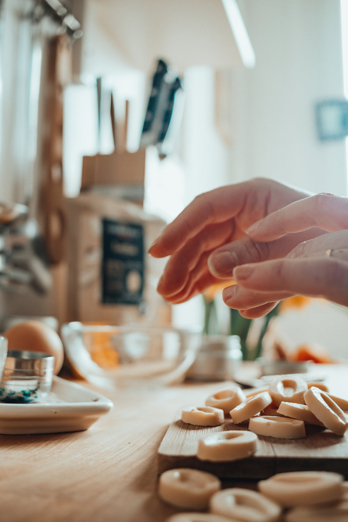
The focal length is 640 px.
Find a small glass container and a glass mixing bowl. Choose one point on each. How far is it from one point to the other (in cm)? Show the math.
Small glass container: at (216, 358), depth ≈ 71.9 cm
Glass mixing bowl: at (129, 353), depth ≈ 64.6 cm
Gap across the image ≈ 9.4 cm
Depth gap = 71.9 − 64.6 = 7.3 cm
Distance = √(gap across the image² + depth gap²) = √(9.4² + 7.3²) = 11.9 cm
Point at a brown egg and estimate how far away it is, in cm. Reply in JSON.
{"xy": [36, 340], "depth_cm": 57.0}
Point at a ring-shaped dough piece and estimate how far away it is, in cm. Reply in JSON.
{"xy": [303, 488], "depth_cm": 35.4}
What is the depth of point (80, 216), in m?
0.79
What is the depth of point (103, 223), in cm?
78.1
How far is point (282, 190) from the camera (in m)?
0.56
